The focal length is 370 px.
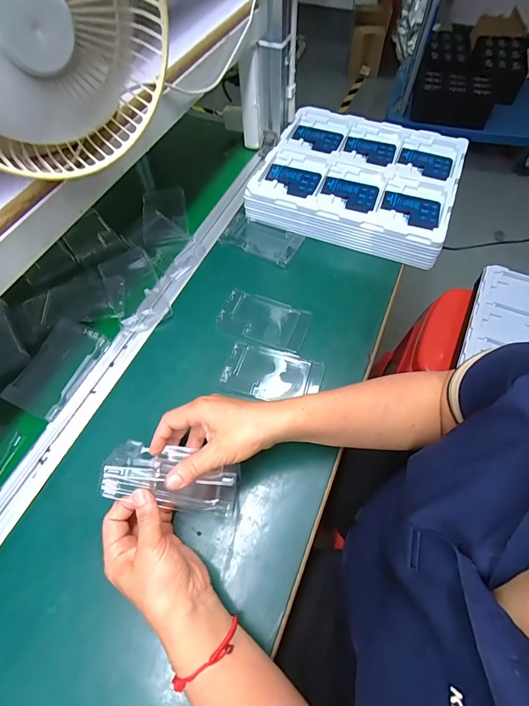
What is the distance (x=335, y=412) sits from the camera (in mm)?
372

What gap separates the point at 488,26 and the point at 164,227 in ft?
6.69

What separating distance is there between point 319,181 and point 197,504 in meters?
0.53

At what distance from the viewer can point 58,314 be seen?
51.6cm

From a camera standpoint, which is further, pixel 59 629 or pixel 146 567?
pixel 59 629

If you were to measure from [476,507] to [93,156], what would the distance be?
418 millimetres

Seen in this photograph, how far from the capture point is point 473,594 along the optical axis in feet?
0.62

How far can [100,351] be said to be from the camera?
49.1cm

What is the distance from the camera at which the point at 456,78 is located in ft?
5.10

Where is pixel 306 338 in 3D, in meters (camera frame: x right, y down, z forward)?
(0.059, -0.020, 0.513)

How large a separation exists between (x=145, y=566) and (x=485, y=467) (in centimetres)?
26.8

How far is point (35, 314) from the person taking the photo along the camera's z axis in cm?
51.5

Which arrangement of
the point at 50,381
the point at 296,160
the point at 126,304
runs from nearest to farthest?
1. the point at 50,381
2. the point at 126,304
3. the point at 296,160

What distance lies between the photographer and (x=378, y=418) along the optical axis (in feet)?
1.27

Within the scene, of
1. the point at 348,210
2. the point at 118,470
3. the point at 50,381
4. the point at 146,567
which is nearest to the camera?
the point at 146,567

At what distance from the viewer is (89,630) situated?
35.0 centimetres

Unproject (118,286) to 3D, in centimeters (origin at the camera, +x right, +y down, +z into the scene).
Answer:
(-21.5, -9.8, 53.9)

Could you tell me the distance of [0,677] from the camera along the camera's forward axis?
0.33 meters

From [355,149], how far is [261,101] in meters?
0.19

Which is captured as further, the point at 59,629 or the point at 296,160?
the point at 296,160

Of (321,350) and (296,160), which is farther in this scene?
(296,160)

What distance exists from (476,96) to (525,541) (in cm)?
195.8

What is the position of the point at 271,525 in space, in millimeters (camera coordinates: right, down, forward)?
(8, 186, 395)
